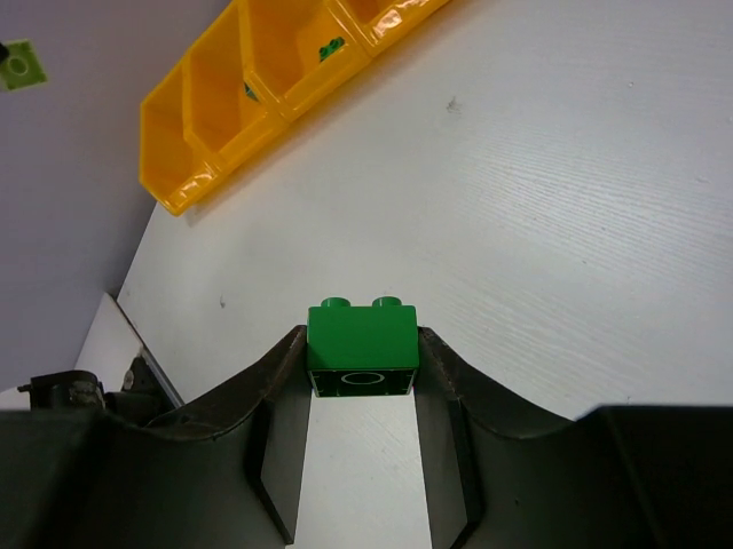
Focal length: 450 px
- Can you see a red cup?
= no
- What is the Euclidean distance between the dark green brick seen at x=363, y=336 and the point at x=525, y=20 (millimetres)? Digits only.
= 361
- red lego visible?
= no
